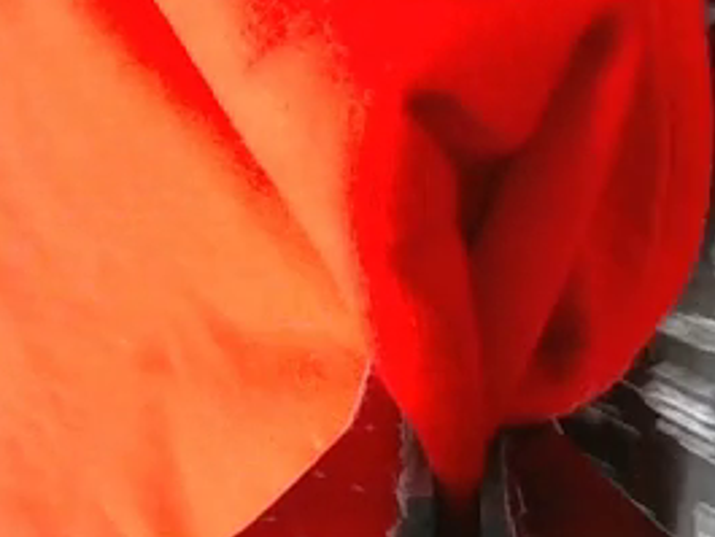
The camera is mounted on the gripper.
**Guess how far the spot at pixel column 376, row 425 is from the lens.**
~11.2 centimetres

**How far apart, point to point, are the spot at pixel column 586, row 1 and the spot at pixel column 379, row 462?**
~5.5 centimetres

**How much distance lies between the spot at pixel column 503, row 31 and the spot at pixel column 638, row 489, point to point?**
~10.1 centimetres

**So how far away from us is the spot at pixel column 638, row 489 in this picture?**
~18.2 centimetres

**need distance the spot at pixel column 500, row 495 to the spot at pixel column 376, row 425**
~2.3 centimetres

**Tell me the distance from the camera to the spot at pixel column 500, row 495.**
~9.2 centimetres

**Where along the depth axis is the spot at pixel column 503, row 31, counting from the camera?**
~11.2 centimetres

